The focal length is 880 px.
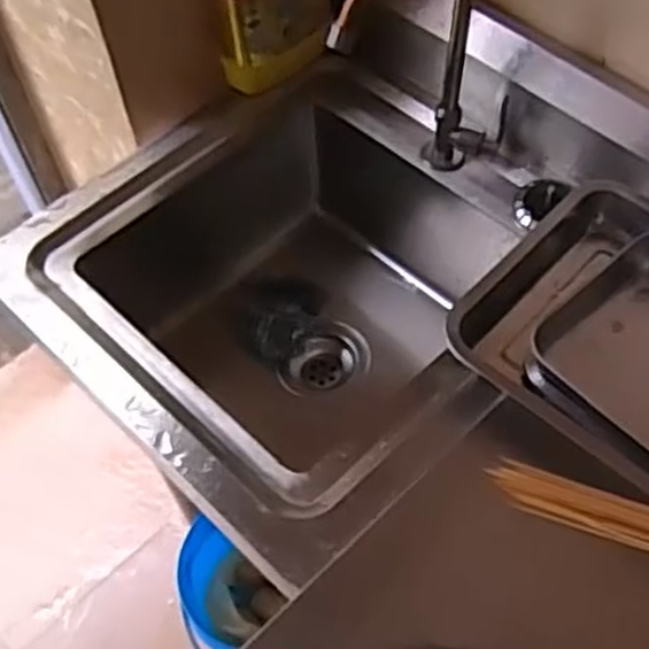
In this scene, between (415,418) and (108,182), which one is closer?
(415,418)

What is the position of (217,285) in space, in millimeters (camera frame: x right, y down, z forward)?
(-130, -46, 1095)

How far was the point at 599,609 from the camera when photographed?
2.326 feet

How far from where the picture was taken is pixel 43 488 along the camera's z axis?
5.636ft

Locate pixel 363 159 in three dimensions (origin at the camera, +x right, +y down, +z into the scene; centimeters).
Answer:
(5.0, -20.7, 112.7)

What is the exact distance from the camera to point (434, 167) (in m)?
0.993

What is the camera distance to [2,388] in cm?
182.3

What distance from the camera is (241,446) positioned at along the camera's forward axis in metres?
0.792

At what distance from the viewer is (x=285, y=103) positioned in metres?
1.067

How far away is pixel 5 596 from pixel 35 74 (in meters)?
0.942

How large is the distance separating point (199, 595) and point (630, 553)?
82.9 centimetres

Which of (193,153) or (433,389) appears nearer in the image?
(433,389)

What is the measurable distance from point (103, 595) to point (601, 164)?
3.816 ft

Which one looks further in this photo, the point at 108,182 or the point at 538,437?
the point at 108,182

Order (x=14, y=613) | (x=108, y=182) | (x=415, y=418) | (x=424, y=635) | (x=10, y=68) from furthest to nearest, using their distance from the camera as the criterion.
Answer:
(x=14, y=613), (x=10, y=68), (x=108, y=182), (x=415, y=418), (x=424, y=635)

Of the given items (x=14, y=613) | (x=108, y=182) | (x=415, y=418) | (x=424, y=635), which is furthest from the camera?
(x=14, y=613)

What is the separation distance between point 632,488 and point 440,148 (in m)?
0.434

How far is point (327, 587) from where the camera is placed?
0.716m

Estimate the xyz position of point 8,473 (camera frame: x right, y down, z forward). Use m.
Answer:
(-0.611, 0.292, 1.737)

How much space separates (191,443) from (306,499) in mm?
118

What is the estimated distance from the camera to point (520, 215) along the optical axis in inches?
36.79

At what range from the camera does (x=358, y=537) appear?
73.2 centimetres

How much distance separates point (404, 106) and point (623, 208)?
329 millimetres
